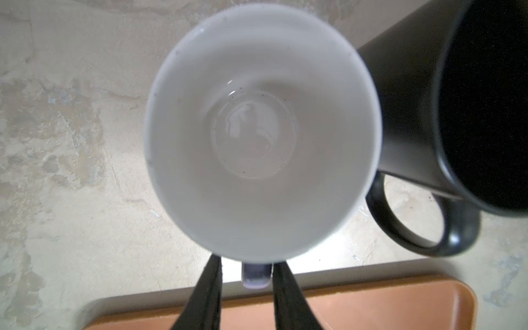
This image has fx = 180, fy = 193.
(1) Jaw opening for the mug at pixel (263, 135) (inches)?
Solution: I'd put it at 3.3 inches.
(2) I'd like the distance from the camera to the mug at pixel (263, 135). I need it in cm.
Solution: It's about 14.3 centimeters away.
